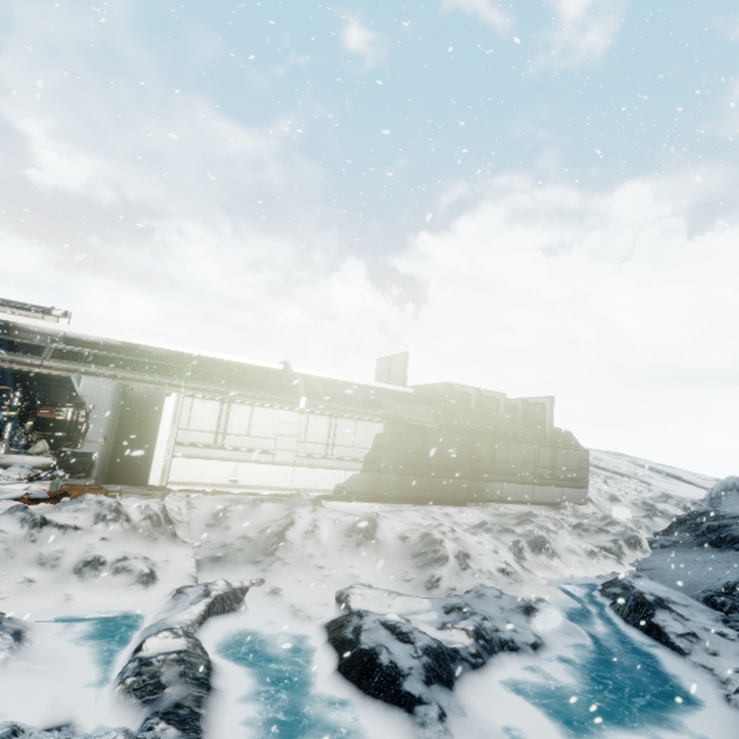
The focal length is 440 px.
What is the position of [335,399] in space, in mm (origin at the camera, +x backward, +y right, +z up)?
(-21235, -1591, -1468)

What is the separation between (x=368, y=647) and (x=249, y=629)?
90.1 inches

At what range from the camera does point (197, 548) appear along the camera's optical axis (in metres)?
9.77

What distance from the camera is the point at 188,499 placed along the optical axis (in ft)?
41.4

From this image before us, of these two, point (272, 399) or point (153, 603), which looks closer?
point (153, 603)

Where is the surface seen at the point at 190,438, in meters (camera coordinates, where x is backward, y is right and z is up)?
(-13.10, -5.24, -2.06)

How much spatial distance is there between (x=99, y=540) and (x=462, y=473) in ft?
40.9

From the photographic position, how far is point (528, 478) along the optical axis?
18904mm

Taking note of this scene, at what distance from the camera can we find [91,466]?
39.2 ft

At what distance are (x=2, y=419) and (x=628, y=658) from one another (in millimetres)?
21933

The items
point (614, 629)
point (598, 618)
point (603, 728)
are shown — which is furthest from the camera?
point (598, 618)

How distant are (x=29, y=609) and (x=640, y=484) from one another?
1563 inches

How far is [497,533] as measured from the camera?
43.2ft

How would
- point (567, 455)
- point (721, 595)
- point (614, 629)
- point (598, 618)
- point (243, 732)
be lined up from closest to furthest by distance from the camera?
point (243, 732) < point (614, 629) < point (598, 618) < point (721, 595) < point (567, 455)

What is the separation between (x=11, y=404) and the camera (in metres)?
16.8

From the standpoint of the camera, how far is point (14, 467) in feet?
38.9

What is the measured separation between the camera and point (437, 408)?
60.7 feet

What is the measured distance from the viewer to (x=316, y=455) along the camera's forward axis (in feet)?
48.4

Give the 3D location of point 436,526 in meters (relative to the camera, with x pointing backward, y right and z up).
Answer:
(-11.84, 1.80, -4.24)

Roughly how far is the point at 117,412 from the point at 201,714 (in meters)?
9.51

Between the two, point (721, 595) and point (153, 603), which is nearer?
point (153, 603)

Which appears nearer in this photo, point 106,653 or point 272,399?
point 106,653

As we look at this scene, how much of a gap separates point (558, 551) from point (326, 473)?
7.55 meters
